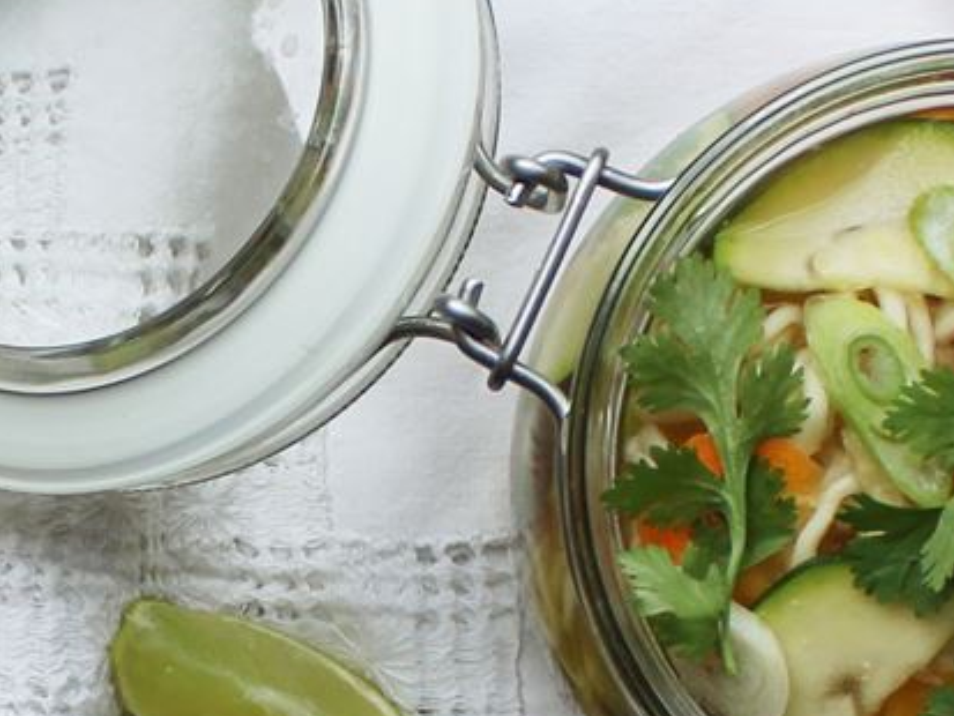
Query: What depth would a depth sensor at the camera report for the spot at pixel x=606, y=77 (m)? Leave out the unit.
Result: 0.487
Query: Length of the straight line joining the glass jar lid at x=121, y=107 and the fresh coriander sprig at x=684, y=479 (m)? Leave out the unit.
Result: 0.094
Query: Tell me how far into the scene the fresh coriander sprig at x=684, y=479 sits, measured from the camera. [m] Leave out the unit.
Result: 0.423
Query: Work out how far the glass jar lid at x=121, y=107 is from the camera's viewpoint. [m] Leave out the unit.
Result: 0.470
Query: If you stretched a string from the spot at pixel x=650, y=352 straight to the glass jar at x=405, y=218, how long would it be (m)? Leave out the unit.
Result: 0.034
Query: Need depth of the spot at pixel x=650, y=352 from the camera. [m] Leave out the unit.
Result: 0.422
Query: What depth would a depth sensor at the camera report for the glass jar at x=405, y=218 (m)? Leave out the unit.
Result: 0.433
